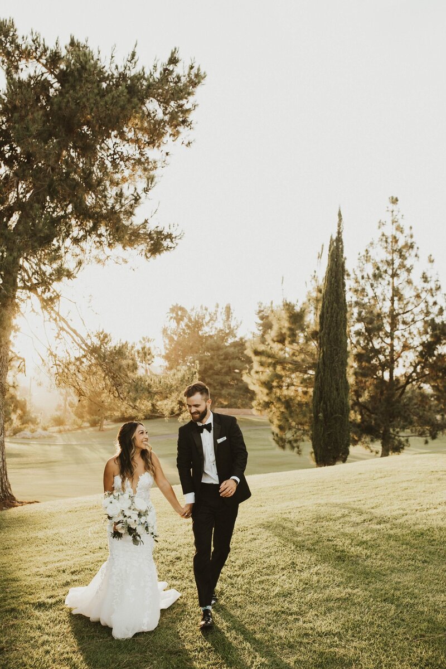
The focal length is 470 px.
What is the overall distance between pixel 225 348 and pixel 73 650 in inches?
1694

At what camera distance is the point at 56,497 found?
49.0 ft

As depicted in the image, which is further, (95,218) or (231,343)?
(231,343)

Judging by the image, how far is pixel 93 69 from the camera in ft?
33.3

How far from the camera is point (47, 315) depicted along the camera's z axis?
10602mm

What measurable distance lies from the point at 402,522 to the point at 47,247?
758cm

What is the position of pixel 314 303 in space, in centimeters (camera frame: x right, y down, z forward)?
(433, -150, 2244)

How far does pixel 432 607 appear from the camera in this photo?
4.36 metres

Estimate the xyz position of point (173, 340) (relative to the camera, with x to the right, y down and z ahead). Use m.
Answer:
(-5.47, 0.64, 51.78)

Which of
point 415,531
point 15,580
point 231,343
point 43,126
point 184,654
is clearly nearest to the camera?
point 184,654

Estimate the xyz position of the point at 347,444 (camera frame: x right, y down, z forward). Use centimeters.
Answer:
(483, 429, 1841)

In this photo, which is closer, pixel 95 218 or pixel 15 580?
pixel 15 580

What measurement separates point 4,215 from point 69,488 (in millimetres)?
10642

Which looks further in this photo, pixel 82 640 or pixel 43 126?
pixel 43 126

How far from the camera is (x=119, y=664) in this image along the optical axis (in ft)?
11.6

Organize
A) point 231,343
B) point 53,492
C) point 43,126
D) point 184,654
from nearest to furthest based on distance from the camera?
1. point 184,654
2. point 43,126
3. point 53,492
4. point 231,343

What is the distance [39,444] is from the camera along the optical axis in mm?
31969

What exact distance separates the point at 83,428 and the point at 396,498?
38.6 metres

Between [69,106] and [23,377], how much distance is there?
7.41m

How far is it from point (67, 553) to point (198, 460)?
336 centimetres

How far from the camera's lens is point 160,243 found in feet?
36.7

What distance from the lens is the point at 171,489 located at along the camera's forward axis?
4324 millimetres

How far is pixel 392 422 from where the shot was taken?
2284 centimetres
